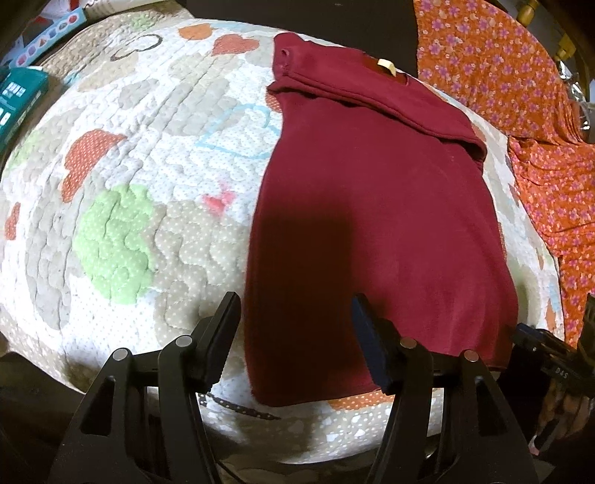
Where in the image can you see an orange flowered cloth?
[513,93]

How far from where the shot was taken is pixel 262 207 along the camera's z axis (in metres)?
0.175

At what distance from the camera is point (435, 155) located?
25.2cm

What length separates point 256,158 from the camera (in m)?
0.211

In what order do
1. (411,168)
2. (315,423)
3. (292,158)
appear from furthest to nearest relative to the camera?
(411,168)
(292,158)
(315,423)

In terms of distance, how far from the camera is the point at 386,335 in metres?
0.080

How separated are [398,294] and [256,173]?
6.45 inches

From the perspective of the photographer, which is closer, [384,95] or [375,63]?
[384,95]

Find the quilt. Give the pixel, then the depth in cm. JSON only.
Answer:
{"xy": [123, 179], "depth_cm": 15.8}

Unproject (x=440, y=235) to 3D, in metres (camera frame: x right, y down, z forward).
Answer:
(0.152, -0.010, 0.204)

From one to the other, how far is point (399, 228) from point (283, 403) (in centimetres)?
17.4

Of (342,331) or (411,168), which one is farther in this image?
(411,168)

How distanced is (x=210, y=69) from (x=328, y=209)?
280 mm

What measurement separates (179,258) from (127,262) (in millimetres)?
41

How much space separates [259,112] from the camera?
238 millimetres

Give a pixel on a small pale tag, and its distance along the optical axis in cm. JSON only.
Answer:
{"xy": [386, 65], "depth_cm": 31.8}

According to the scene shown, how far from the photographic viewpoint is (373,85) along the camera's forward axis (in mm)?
250

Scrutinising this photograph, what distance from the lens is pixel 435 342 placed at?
158mm

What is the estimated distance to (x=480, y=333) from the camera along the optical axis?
0.183m

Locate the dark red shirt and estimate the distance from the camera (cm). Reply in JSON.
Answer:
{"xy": [376, 209], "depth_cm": 19.8}

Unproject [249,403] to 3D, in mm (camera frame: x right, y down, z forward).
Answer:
(-32, 113, 134)
